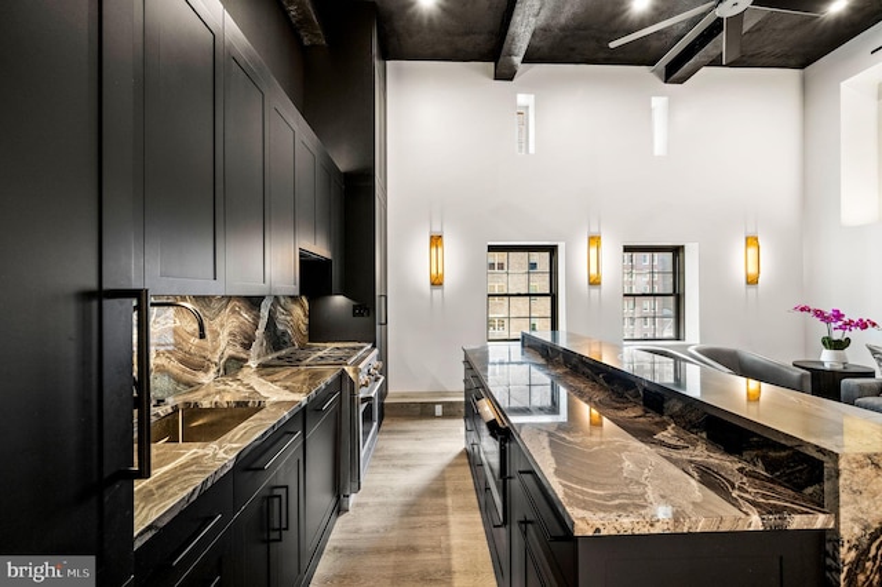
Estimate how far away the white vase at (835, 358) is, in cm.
451.2
